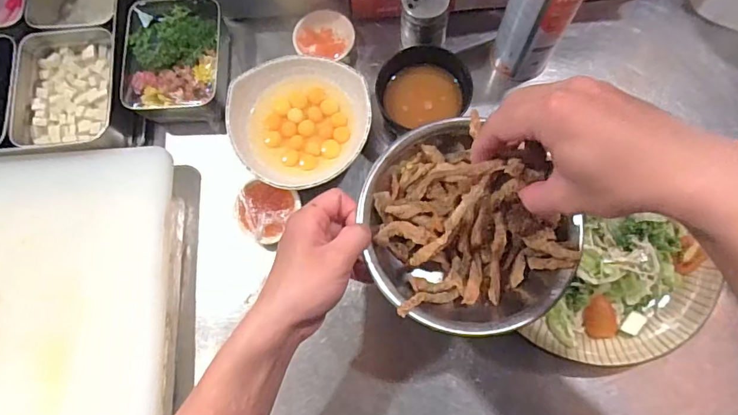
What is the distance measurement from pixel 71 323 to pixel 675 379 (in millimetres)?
597

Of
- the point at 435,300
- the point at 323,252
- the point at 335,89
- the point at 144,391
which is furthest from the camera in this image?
the point at 335,89

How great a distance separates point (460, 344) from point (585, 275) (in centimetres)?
14.0

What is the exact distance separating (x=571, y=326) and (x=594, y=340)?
0.023 m

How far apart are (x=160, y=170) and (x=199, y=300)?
0.472 ft

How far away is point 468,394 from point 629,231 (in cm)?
21.9

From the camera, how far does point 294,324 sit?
1.076ft

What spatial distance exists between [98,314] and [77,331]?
0.083 ft

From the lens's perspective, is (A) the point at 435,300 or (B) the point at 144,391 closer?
(A) the point at 435,300

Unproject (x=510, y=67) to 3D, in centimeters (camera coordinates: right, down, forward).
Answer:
(15.6, -15.5, 51.5)

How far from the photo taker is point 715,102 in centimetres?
51.8

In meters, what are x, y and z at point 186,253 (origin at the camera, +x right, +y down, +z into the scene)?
(-0.199, 0.050, 0.511)

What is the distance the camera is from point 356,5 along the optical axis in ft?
1.776

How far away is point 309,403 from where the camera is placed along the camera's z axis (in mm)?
467

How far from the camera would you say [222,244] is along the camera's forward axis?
21.41 inches

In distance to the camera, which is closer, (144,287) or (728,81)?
(144,287)

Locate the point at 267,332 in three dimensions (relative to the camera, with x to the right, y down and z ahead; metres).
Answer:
(-0.069, 0.085, 0.320)

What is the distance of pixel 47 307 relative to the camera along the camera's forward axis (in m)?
0.463

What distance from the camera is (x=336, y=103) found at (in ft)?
1.693

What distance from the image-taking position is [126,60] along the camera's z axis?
50.9cm

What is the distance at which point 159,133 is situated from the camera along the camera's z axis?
0.555 metres

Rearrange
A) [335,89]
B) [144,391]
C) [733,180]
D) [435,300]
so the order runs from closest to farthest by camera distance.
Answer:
1. [733,180]
2. [435,300]
3. [144,391]
4. [335,89]

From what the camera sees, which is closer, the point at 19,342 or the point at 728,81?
the point at 19,342
